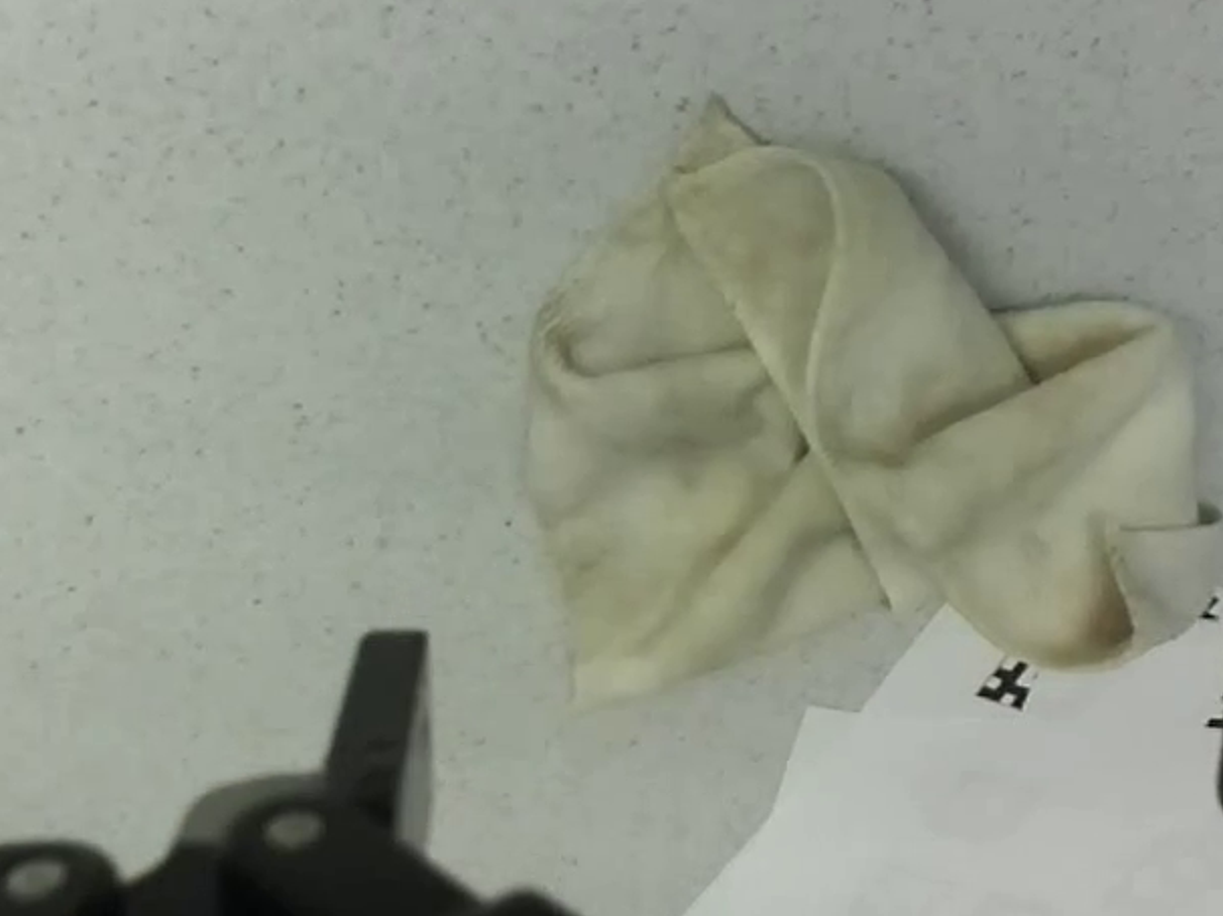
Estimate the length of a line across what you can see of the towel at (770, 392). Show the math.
True size ≈ 18.7 cm
Opposite edges: (528, 412), (1187, 360)
Size in pixels = √((1187 - 528)² + (412 - 360)²) = 661 px
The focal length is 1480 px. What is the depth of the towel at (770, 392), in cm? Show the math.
Depth = focal length · true size / size in pixels = 1480 · 18.7 / 661 = 41.9 cm
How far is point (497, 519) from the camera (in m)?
0.442
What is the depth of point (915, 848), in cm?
54.2
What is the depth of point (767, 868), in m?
0.544
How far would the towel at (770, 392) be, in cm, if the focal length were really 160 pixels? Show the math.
Depth = focal length · true size / size in pixels = 160 · 18.7 / 661 = 4.5 cm
